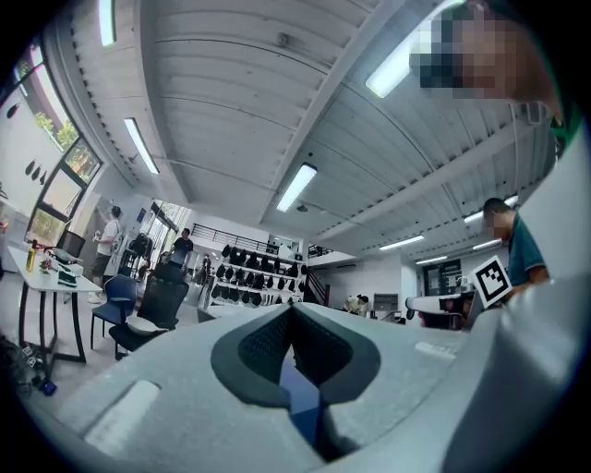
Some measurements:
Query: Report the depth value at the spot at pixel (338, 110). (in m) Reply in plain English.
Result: The spot at pixel (338, 110) lies at roughly 1.16 m from the camera.
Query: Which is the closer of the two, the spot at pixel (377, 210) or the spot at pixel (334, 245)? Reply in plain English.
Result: When the spot at pixel (377, 210) and the spot at pixel (334, 245) are compared by distance to the camera, the closer is the spot at pixel (377, 210).
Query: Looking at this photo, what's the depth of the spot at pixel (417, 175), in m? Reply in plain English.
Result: Seen from the camera, the spot at pixel (417, 175) lies at a depth of 1.65 m.
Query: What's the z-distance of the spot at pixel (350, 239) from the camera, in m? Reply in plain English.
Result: The distance from the camera to the spot at pixel (350, 239) is 4.30 m.
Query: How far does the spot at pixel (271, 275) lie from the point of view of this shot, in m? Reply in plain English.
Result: The spot at pixel (271, 275) is at a depth of 3.00 m.
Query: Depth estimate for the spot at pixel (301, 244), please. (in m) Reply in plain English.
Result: The spot at pixel (301, 244) appears at a camera distance of 4.13 m.
